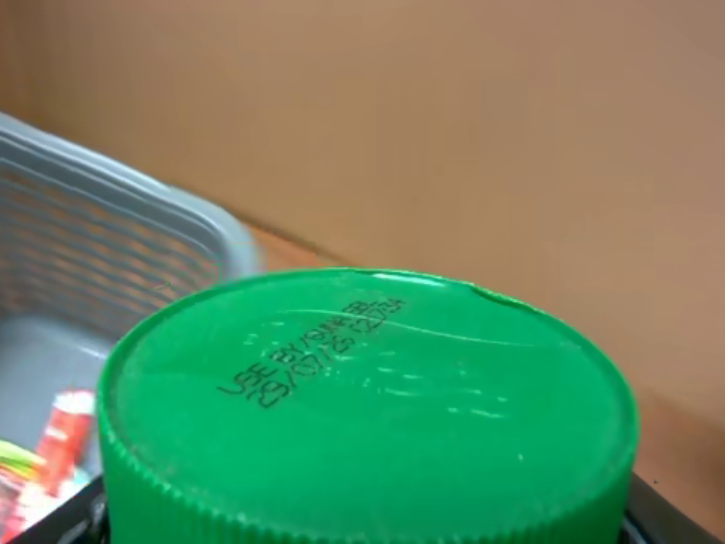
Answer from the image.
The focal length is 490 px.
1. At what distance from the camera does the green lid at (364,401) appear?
Approximately 63 mm.
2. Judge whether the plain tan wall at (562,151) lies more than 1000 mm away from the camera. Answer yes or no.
no
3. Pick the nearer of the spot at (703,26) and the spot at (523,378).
The spot at (523,378) is the nearer one.
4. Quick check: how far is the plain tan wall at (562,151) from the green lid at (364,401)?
My estimate is 542 mm.
